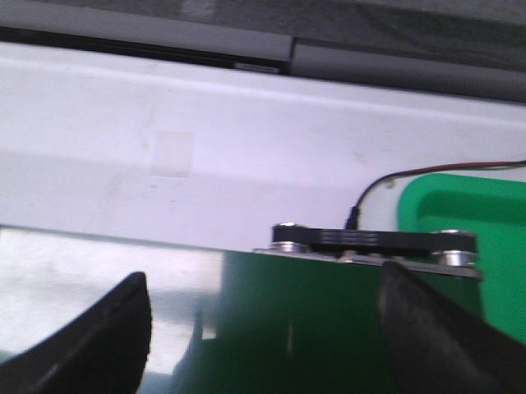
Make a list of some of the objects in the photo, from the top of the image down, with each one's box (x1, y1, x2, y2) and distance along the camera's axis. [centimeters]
- green plastic tray: [398, 174, 526, 343], 30.1 cm
- black metal bracket: [272, 223, 477, 257], 24.5 cm
- dark green board: [173, 253, 480, 393], 21.1 cm

